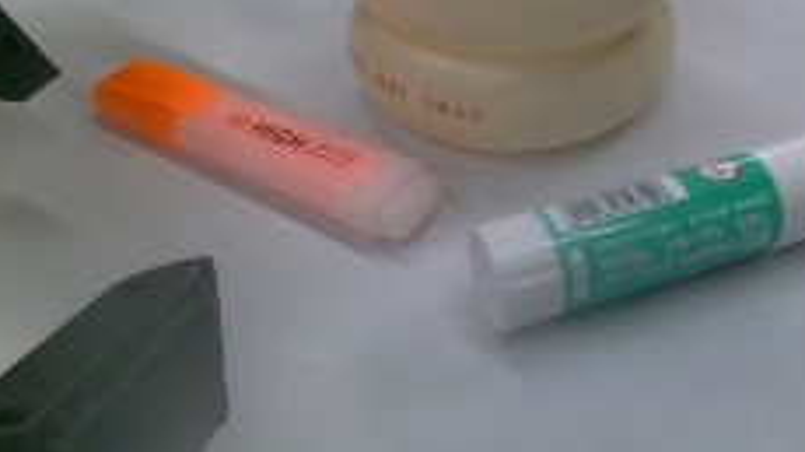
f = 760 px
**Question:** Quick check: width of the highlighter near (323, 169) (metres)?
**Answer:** 0.023 metres

